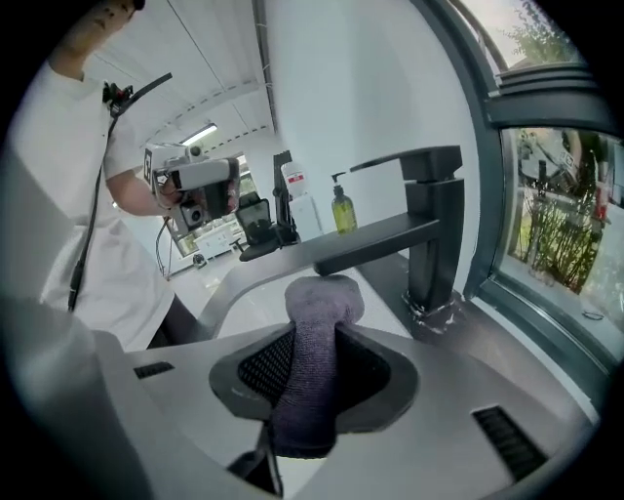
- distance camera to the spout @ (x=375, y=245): 0.10 m
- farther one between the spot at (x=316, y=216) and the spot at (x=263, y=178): The spot at (x=263, y=178)
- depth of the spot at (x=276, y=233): 1.90 m
